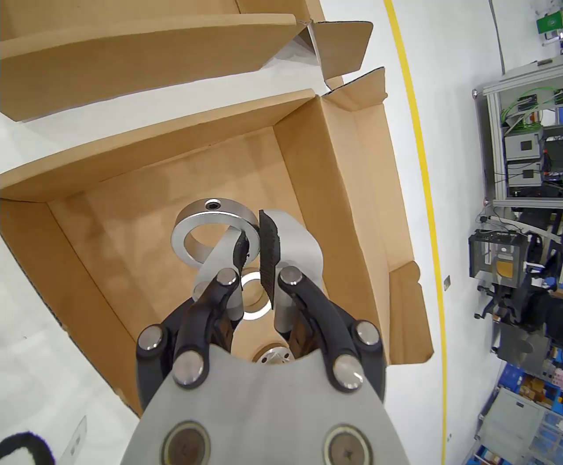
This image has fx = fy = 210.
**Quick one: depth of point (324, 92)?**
254 millimetres.

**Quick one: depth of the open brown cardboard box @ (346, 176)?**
196 millimetres.

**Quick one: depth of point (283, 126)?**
207 millimetres.

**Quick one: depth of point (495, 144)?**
1958 millimetres.

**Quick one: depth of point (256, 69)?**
205 millimetres.

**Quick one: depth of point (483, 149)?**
2047 millimetres.

